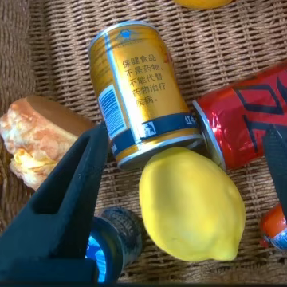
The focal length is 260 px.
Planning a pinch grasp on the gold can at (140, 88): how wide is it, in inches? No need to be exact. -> I'd estimate 2 inches.
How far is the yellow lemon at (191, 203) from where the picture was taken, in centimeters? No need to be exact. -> Approximately 14 centimeters.
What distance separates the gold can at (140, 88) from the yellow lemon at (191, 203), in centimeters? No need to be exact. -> ~8 centimeters
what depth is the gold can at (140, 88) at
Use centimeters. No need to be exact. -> 18 centimeters.
